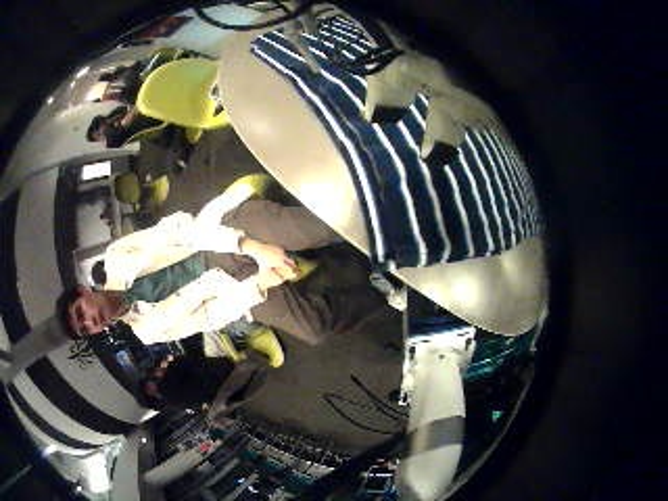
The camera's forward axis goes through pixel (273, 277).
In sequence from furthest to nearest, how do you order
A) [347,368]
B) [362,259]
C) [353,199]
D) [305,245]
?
1. [347,368]
2. [362,259]
3. [305,245]
4. [353,199]

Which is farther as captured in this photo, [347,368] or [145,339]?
[347,368]

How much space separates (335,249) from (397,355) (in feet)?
2.981

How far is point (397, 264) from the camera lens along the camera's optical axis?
11.5cm

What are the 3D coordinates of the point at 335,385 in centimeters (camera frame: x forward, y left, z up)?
(125.8, -60.8, -103.9)

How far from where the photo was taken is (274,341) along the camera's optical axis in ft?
4.503

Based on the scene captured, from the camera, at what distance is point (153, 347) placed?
1.149 m

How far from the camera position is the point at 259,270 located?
51.6 centimetres

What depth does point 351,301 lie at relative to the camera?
0.546 m

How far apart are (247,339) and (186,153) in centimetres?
207.2

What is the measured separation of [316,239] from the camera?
428 mm

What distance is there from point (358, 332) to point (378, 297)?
1.841 feet

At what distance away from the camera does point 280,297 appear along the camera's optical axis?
522 mm

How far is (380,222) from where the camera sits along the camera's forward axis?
0.124 metres

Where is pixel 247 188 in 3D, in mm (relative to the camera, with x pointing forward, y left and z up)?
(515, 89, 322)

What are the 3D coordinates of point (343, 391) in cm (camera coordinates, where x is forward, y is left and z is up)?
(120.7, -68.5, -109.4)

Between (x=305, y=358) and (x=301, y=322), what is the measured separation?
1097 millimetres

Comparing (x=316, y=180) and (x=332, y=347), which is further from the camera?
(x=332, y=347)

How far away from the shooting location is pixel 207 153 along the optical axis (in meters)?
1.180

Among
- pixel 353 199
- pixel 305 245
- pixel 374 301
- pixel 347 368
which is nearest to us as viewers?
pixel 353 199

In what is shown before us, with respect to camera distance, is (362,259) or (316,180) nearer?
(316,180)

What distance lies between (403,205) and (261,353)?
156.8 cm

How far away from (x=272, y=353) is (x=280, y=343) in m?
0.156
